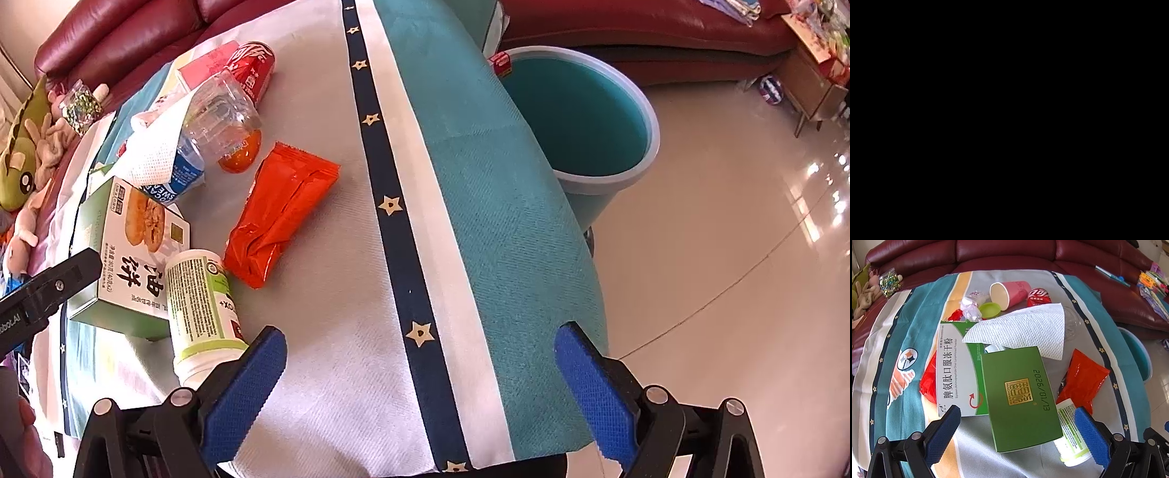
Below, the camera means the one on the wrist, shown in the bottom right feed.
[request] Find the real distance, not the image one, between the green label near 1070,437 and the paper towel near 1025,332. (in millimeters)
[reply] 148 mm
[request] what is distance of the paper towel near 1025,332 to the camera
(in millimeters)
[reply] 179 mm
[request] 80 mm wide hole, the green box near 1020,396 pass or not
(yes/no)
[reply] yes
